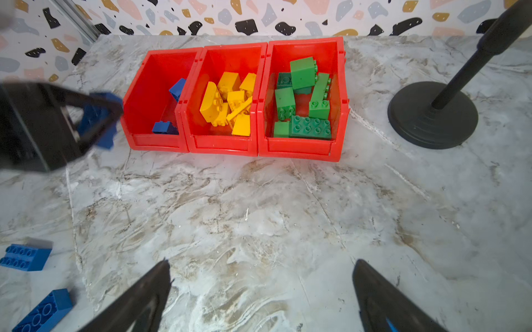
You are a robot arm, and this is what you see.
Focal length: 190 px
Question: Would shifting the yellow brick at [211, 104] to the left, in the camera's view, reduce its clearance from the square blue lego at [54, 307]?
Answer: yes

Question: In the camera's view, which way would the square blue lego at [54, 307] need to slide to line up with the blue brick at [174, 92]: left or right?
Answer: right

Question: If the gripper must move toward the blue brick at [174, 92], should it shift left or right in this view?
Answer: left

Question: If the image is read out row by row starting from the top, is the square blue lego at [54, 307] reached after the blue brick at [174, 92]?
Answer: yes

